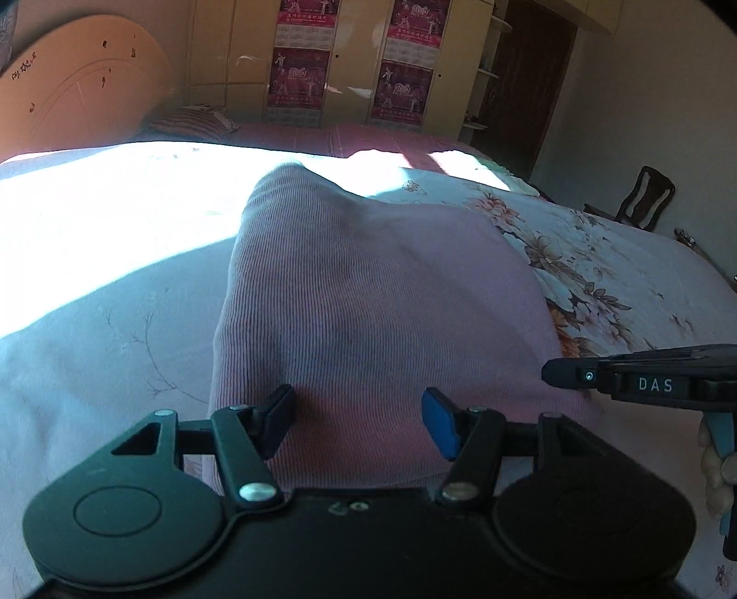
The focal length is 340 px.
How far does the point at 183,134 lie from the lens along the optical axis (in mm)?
1278

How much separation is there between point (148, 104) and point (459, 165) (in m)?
1.606

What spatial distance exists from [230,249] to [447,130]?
267.3 cm

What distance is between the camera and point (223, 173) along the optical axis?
0.402 metres

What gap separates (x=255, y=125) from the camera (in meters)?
1.761

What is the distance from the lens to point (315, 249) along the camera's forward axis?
0.201m

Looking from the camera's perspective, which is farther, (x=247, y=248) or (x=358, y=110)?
(x=358, y=110)

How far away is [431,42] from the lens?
188.7cm

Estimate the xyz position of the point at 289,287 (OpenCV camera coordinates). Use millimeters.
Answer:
(-38, -14, 180)

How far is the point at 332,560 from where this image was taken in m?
0.044

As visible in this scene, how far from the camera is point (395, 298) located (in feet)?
0.621

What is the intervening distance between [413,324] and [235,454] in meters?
0.131

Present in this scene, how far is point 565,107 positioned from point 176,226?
3871 millimetres

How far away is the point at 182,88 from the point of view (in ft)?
5.585

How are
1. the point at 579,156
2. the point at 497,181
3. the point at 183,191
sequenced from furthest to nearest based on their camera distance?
the point at 579,156, the point at 497,181, the point at 183,191

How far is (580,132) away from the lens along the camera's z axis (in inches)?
99.60

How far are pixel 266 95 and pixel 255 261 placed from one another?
2451 millimetres

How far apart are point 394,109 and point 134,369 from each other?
8.599ft

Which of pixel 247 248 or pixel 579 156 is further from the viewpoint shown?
pixel 579 156

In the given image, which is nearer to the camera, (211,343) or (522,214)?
(211,343)

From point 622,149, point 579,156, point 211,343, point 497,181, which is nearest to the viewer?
point 211,343

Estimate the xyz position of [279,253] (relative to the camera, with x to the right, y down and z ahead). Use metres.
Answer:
(-0.047, -0.034, 0.192)

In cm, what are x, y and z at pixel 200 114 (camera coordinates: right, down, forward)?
(-80.1, -98.9, 136.3)
